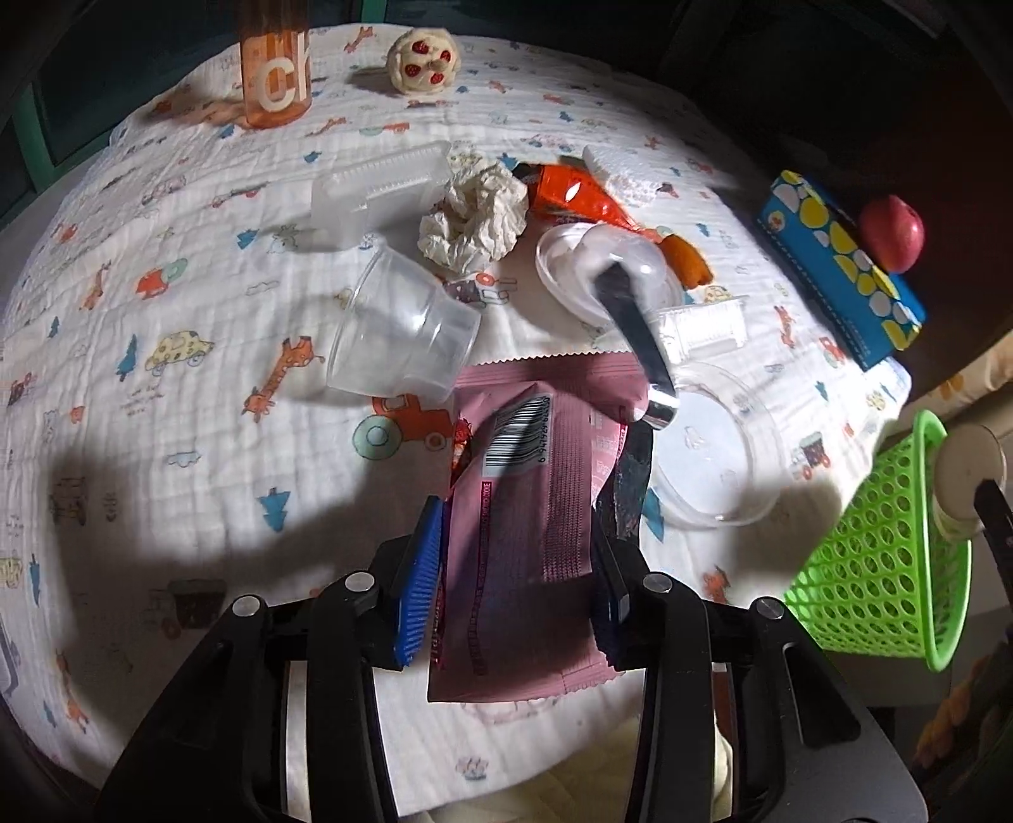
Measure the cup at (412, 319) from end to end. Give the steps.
True size: about 5.3 cm
Opposite edges: (380, 396), (431, 274)
Size in the image = sqrt((431 - 380)^2 + (396 - 274)^2) = 132 px
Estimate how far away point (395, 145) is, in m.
0.262
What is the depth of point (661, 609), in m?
0.069
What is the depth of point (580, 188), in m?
0.181
